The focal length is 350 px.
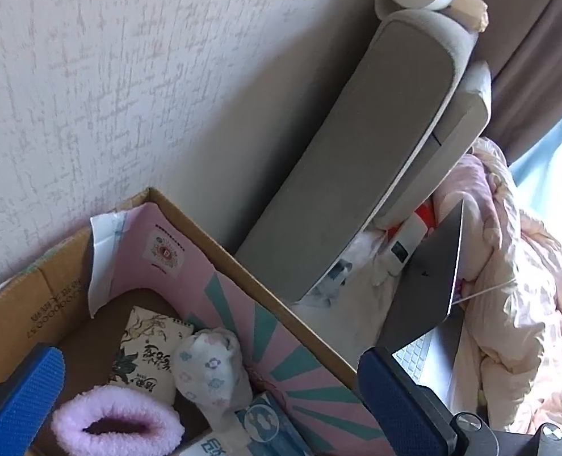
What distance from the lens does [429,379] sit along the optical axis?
59.1 cm

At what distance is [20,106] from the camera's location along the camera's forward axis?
11.6cm

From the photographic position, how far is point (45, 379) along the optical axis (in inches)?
3.07

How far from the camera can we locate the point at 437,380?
0.603m

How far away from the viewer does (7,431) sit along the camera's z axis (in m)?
0.054

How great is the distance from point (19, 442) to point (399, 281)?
22.39 inches

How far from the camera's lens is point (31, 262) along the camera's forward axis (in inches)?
6.50

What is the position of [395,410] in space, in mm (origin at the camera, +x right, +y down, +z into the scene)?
(33, 48, 82)

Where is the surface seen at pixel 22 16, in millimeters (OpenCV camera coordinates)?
(-92, -86, 88)

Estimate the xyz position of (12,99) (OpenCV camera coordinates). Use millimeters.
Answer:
(-110, -59, 110)

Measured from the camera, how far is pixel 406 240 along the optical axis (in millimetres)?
557

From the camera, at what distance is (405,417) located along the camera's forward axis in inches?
3.06

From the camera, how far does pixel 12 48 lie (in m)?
0.094
